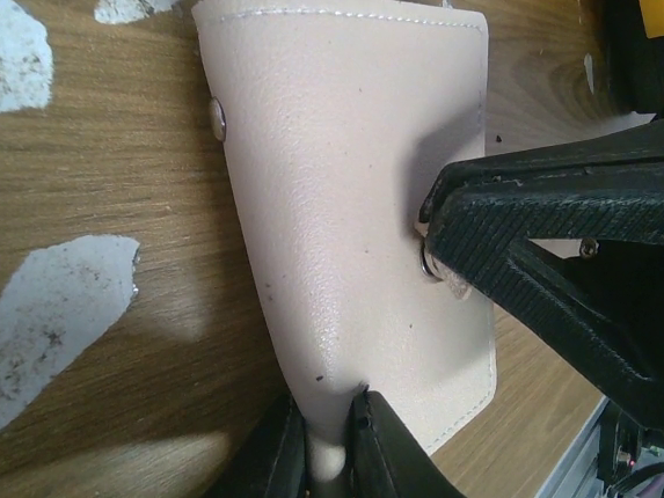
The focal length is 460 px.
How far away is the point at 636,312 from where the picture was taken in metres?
0.110

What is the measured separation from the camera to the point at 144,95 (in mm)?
69

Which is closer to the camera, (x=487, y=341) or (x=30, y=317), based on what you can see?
(x=30, y=317)

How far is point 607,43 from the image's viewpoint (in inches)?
9.50

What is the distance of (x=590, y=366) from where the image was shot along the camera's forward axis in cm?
10.1

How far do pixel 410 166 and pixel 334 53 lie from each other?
2.9 cm

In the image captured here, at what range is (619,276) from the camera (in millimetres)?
117

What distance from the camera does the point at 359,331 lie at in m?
0.086

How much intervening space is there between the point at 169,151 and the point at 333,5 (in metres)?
0.035

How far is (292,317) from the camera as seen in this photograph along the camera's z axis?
0.250 feet

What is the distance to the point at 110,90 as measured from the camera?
6.5 centimetres

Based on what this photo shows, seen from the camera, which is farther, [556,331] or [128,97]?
[556,331]

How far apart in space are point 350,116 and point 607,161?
0.051 metres

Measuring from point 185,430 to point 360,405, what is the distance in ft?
0.104

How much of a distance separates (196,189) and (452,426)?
0.315ft

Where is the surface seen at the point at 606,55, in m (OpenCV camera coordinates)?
(0.145, -0.102, 0.242)

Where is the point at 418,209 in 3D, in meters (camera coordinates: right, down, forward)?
(0.018, -0.008, 0.097)

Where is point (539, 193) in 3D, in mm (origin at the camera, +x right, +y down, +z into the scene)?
(37, -10, 82)

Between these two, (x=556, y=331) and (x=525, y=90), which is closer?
(x=556, y=331)

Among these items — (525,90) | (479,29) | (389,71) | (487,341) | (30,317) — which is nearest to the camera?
(30,317)

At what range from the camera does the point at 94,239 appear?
0.065 meters

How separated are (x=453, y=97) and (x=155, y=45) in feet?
0.208

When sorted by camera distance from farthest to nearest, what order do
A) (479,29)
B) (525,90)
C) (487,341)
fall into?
1. (525,90)
2. (487,341)
3. (479,29)
